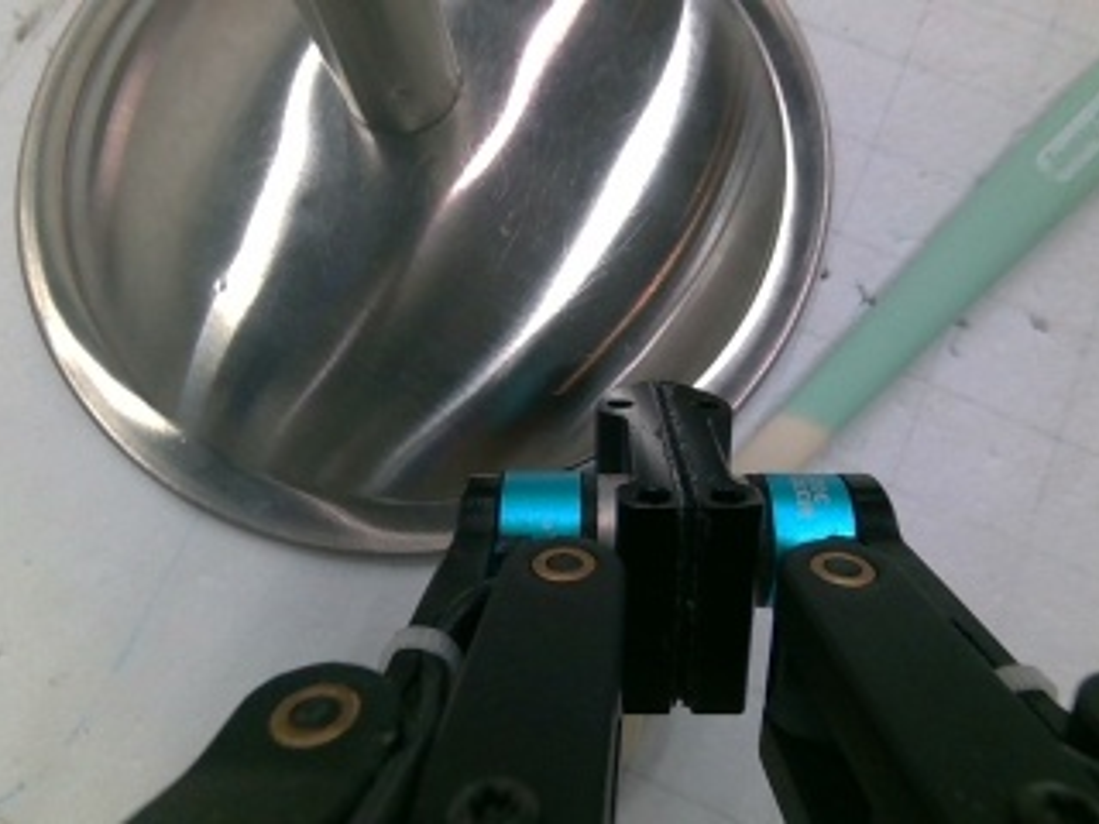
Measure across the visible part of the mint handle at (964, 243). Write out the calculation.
Actual span ~ 1.4 cm
Edge pixels: (942, 221), (998, 276)
Apparent span = sqrt((998 - 942)**2 + (276 - 221)**2) = 78 px
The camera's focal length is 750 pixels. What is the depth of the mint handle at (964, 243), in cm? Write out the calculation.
Depth = focal length * actual span / apparent span = 750 * 1.4 / 78 = 13.5 cm
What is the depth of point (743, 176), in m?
0.132
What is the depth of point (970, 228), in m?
0.129
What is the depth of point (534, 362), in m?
0.123
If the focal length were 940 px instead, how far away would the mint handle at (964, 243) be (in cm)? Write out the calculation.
Depth = focal length * actual span / apparent span = 940 * 1.4 / 78 = 16.9 cm
